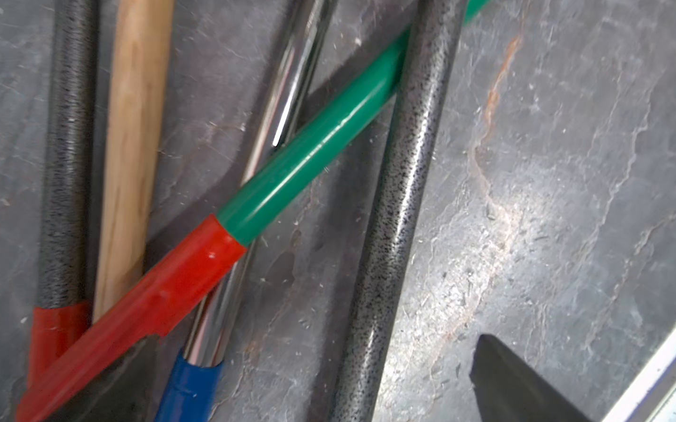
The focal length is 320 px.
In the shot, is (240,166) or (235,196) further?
(240,166)

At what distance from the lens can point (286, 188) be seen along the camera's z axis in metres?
0.149

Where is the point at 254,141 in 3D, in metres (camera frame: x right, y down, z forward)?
(-0.047, -0.037, 0.170)

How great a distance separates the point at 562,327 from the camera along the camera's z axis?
0.195 m

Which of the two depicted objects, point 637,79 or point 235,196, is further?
point 637,79

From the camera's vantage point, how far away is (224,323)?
0.171 metres

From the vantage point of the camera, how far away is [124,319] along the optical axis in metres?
0.135

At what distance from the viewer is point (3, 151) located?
0.185 metres

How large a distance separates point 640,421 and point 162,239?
28.6 centimetres

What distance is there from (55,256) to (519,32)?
0.294 m

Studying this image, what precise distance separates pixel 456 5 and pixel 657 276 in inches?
7.19

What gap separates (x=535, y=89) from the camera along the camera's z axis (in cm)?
19.5

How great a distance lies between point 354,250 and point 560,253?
4.62 inches

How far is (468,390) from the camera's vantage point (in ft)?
0.635

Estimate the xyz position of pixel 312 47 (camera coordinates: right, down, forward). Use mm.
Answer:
(-15, -87, 171)

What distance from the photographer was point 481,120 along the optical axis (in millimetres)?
194

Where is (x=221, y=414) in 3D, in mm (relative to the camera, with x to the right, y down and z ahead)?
(-69, 110, 190)

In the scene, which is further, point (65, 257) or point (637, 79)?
point (637, 79)

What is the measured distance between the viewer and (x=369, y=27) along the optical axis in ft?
0.632

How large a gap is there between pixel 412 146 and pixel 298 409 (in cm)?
15.3

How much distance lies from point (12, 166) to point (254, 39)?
173 mm
